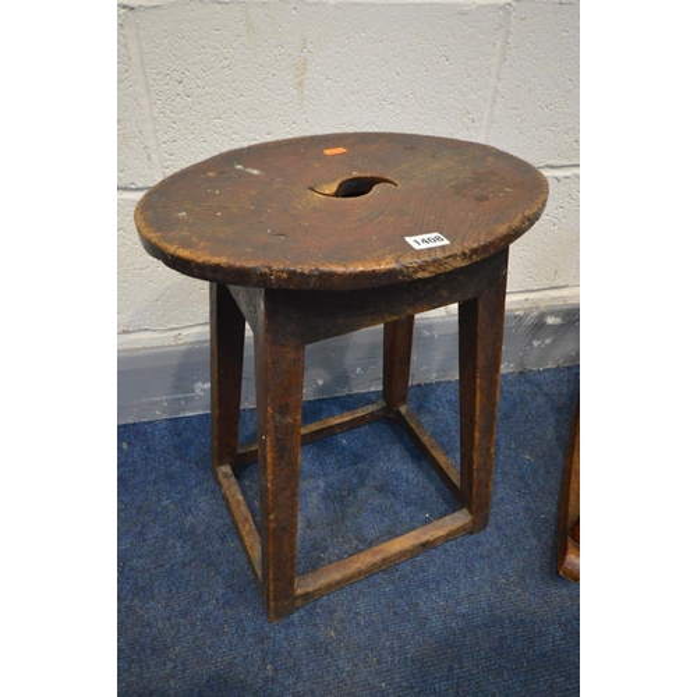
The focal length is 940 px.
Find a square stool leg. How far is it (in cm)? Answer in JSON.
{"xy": [279, 457], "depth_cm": 103.1}
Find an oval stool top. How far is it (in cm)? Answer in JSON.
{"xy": [339, 211], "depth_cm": 97.8}
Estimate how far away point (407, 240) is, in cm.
91.5
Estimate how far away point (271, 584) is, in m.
1.13
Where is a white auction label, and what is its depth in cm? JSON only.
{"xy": [427, 240], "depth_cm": 91.4}
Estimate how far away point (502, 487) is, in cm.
135.6
